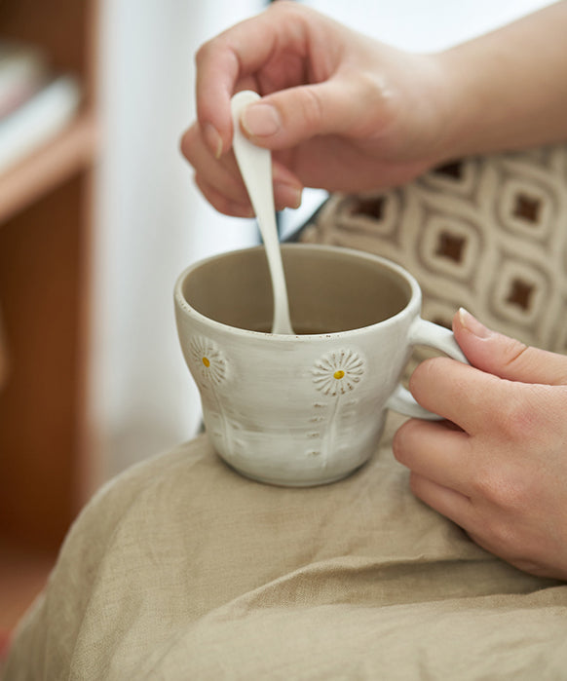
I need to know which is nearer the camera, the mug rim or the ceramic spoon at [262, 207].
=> the mug rim
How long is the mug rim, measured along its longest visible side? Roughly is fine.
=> approx. 4 in
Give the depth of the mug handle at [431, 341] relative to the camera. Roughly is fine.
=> approx. 18 in
